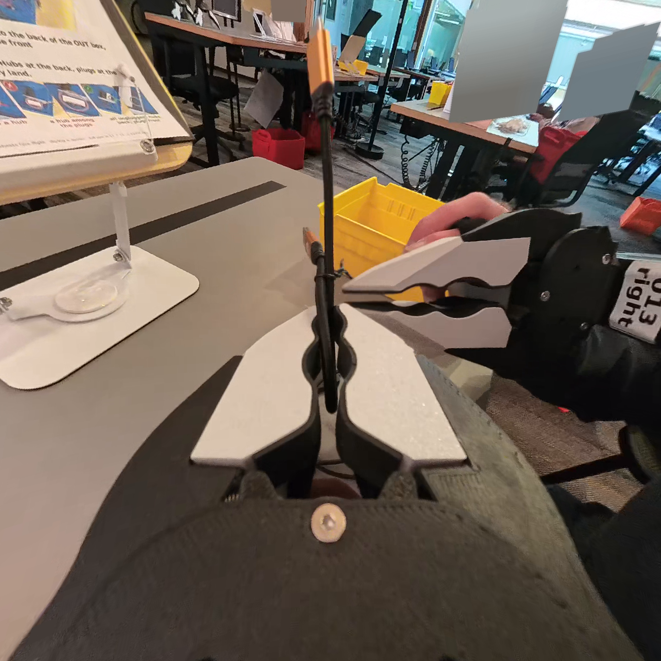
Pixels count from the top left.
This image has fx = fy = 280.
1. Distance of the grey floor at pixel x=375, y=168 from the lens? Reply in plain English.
I'd say 322.2 centimeters.
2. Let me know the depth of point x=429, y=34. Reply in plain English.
It's roughly 480.9 centimeters from the lens.
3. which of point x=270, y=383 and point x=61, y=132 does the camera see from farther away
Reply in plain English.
point x=61, y=132
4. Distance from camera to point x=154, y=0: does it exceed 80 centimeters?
Yes
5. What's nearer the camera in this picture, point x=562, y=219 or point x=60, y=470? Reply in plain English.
Point x=562, y=219 sits closer.
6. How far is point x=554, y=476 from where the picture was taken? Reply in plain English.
Approximately 75.8 centimeters.
